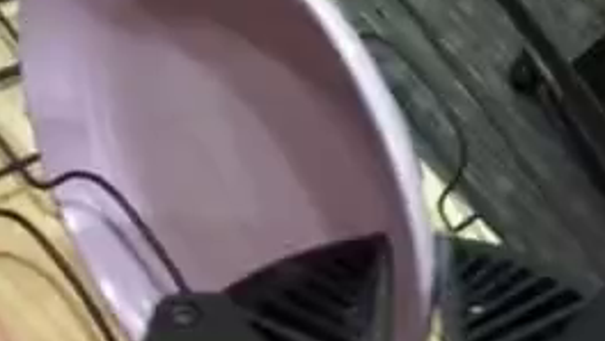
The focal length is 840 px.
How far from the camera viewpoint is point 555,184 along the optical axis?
158.1 centimetres

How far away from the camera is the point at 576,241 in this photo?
1.538 metres

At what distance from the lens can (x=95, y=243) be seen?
0.904ft

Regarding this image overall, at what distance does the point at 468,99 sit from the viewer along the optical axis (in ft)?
5.192

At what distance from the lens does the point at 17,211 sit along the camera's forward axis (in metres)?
0.306

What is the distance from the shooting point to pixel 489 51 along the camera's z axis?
1.678 meters

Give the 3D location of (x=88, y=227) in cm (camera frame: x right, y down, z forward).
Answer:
(-6.7, 1.8, 27.6)

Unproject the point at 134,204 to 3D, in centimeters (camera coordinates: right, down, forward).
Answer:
(-5.1, 1.1, 26.6)

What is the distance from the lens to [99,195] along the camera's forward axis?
0.269 metres

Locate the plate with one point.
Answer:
[211, 81]

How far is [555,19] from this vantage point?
1.805 meters
